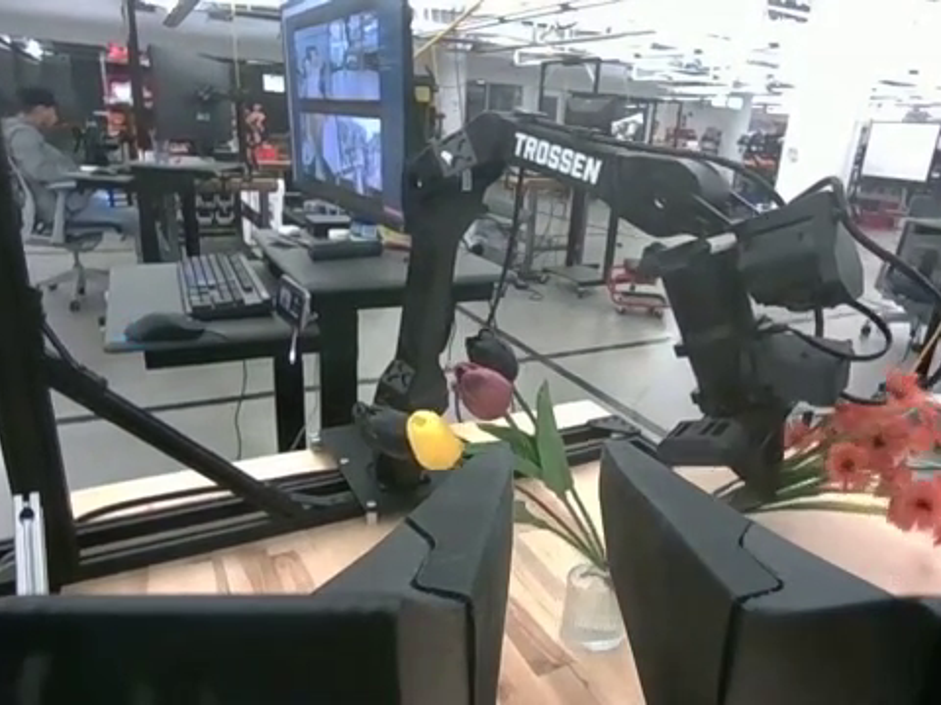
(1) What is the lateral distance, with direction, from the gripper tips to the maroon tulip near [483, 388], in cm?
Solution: Left by 2.2 centimetres
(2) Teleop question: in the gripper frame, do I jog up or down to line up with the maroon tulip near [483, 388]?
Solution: Down
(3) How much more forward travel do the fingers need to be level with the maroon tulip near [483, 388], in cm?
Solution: 40.6 centimetres
